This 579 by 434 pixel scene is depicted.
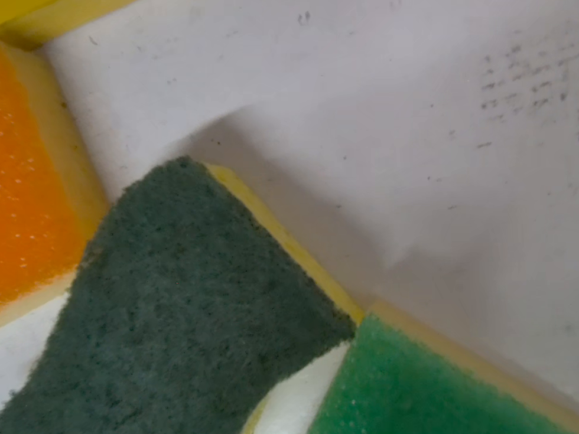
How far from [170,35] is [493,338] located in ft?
0.443

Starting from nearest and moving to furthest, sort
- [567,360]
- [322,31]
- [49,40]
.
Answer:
[567,360] < [322,31] < [49,40]

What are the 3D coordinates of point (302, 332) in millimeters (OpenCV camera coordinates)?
(4, 28, 105)

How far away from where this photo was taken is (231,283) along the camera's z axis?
11.3cm

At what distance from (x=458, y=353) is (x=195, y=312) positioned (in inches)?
3.01

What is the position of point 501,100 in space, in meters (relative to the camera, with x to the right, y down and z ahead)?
(0.061, -0.032, 0.108)

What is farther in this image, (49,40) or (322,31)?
(49,40)

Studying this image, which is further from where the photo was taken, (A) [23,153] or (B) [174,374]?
(A) [23,153]

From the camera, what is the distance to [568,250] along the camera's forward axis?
100mm

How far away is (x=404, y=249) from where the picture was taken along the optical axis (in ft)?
0.384

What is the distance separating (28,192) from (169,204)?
0.046m

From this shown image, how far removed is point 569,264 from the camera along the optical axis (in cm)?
10.0

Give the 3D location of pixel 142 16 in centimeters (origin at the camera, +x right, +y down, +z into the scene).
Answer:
(-4.4, -5.9, 14.9)

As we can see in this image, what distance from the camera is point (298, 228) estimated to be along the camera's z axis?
0.129 meters

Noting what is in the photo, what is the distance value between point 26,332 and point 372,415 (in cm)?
13.1

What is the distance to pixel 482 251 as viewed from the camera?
10.9 centimetres

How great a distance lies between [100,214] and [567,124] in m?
0.146

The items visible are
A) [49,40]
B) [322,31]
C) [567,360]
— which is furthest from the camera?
[49,40]

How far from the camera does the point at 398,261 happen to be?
11.8 cm

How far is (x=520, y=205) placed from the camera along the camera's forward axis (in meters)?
0.105

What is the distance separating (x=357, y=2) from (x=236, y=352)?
3.98 inches

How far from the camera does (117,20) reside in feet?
0.499

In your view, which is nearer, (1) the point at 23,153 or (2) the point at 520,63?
(2) the point at 520,63
